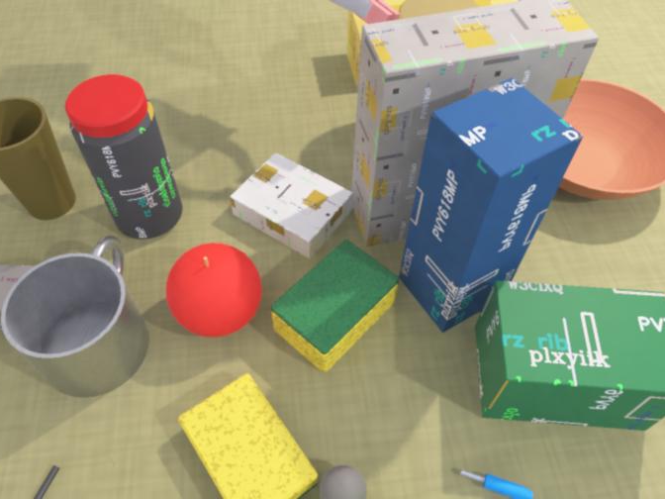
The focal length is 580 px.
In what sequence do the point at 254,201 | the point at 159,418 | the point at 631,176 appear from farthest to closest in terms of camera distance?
the point at 631,176, the point at 254,201, the point at 159,418

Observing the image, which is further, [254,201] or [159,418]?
[254,201]

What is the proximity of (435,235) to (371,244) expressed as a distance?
121mm

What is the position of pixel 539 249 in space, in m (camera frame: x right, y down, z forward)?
(0.196, 0.000, 0.557)

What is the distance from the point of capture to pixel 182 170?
0.610 m

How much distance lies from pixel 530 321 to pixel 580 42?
201 millimetres

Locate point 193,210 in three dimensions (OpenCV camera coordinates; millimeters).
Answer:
(-139, -39, 579)

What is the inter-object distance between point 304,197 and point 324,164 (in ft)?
0.254

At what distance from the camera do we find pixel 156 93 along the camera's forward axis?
0.680 m

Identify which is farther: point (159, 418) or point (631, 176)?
point (631, 176)

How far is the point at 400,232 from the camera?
0.549 m

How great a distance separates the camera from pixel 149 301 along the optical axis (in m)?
0.518

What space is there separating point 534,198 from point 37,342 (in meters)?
0.402

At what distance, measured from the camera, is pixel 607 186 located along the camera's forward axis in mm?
598

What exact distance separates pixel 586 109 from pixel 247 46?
0.408m

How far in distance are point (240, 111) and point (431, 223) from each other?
0.321 meters

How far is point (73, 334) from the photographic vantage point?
1.619 feet

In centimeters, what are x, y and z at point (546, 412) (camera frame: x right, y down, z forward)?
(16.1, 12.2, 44.2)

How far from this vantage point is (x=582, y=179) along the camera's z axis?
604mm

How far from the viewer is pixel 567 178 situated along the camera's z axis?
1.782ft

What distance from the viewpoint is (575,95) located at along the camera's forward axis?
63.3 centimetres

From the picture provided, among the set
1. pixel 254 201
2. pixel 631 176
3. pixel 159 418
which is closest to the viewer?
pixel 159 418
